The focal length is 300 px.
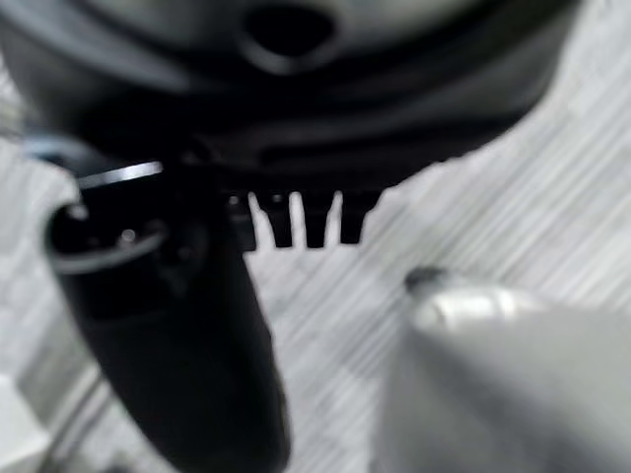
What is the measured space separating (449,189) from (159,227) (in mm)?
580

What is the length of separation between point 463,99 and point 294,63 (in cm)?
4.3

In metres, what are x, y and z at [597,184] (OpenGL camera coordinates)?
(0.476, 0.105, -0.495)

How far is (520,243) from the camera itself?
1.726 feet

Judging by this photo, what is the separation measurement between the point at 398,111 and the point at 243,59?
3.9cm

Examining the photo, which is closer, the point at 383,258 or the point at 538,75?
the point at 538,75

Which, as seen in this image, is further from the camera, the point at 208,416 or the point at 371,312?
the point at 371,312

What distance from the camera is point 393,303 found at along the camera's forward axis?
1.932 feet

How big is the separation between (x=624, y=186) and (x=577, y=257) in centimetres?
13.6

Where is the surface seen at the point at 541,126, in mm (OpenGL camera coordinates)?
(397, 211, -518)

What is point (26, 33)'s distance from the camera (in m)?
0.045

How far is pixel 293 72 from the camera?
5.3cm

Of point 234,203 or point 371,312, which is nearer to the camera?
point 234,203

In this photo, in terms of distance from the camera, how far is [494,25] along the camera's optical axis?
0.226 ft

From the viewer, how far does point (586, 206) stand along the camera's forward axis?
50.0 centimetres

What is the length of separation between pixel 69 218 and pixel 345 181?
0.063 m

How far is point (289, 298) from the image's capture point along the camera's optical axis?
67.0 cm

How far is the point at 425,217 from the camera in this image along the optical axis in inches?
22.42

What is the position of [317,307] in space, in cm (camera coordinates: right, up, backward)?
(0.8, -13.2, -64.6)

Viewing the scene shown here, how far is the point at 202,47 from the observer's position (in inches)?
1.87

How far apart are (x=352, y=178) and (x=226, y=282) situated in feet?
0.142
